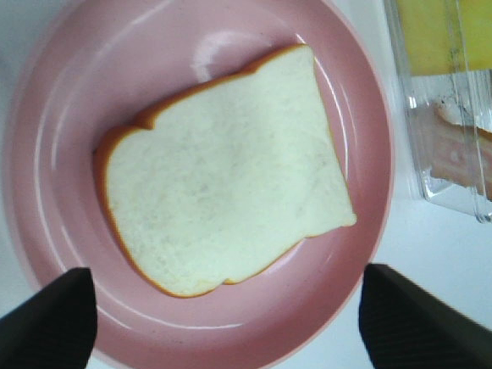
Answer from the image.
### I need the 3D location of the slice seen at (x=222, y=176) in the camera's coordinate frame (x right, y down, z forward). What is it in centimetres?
[-0.2, -0.4, 20.7]

